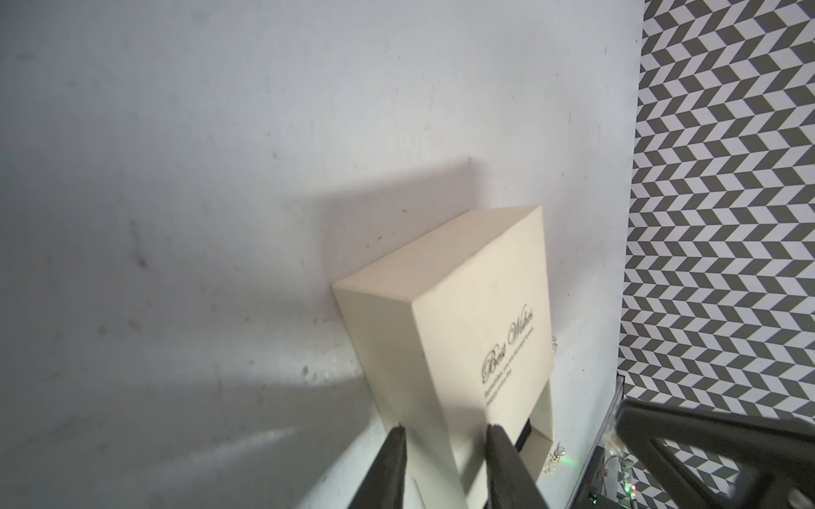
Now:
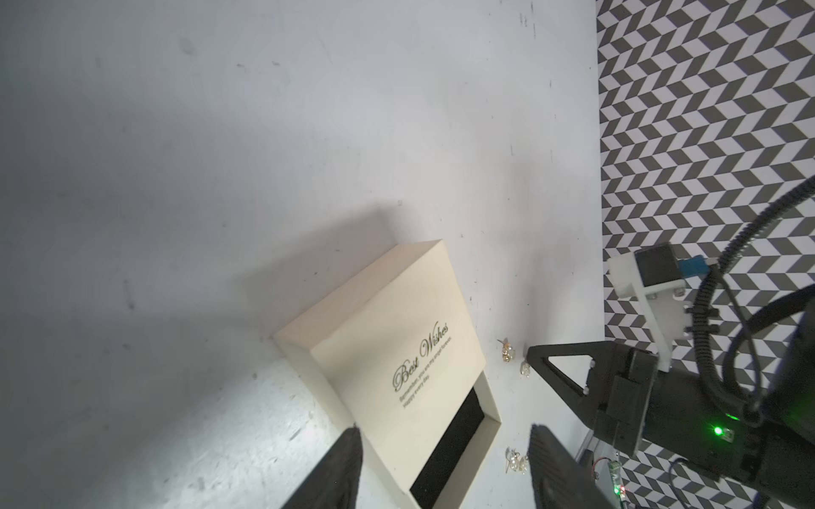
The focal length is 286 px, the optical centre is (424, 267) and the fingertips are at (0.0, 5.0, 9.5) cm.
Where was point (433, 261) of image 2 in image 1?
[529, 227]
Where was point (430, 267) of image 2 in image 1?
[526, 234]
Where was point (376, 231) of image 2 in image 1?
[457, 187]
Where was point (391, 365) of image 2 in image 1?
[483, 347]
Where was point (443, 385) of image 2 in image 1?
[519, 386]
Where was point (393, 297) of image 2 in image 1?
[494, 259]
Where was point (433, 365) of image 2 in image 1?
[516, 358]
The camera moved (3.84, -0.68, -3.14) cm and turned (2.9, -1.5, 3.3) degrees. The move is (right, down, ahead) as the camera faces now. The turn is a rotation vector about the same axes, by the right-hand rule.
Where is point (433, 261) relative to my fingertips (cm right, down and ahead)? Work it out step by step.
Match in image 1: (529, 227)
Lens distortion: small
Corrected for the turn = (529, 227) rotated by (-2.9, 1.5, -3.3) degrees = (535, 235)
Disparity in x = 535 - 433 = 102 px
Pixels from centre = 535 - 424 = 111 px
Depth = (focal length * move right - pixels from centre * move ahead) / disparity = (286 * 3.84 - 111 * (-3.14)) / 102 = (1098.24 - (-348.54)) / 102 = 1446.78 / 102 = 14.2 cm
Right of the camera = (x - centre x) * depth / focal length = (433 - 424) * 14.2 / 286 = 0.4 cm
Down from the camera = (y - centre y) * depth / focal length = (261 - 267) * 14.2 / 286 = -0.3 cm
From the fingertips = (right, down, depth) - fingertips = (0.4, -0.3, 14.2) - (0.0, 5.0, 9.5) = (0.4, -5.3, 4.7) cm
Would closing now pinch that exact spot? no
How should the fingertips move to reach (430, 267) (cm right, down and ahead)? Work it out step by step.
Match in image 1: (526, 234)
Lens distortion: small
Corrected for the turn = (526, 234) rotated by (-2.9, 1.5, -3.3) degrees = (532, 242)
Disparity in x = 532 - 430 = 102 px
Pixels from centre = 532 - 424 = 108 px
Depth = (focal length * move right - pixels from centre * move ahead) / disparity = (286 * 3.84 - 108 * (-3.14)) / 102 = (1098.24 - (-339.12)) / 102 = 1437.36 / 102 = 14.1 cm
Right of the camera = (x - centre x) * depth / focal length = (430 - 424) * 14.1 / 286 = 0.3 cm
Down from the camera = (y - centre y) * depth / focal length = (267 - 267) * 14.1 / 286 = 0.0 cm
From the fingertips = (right, down, depth) - fingertips = (0.3, 0.0, 14.1) - (0.0, 5.0, 9.5) = (0.3, -5.0, 4.6) cm
Would closing now pinch that exact spot? no
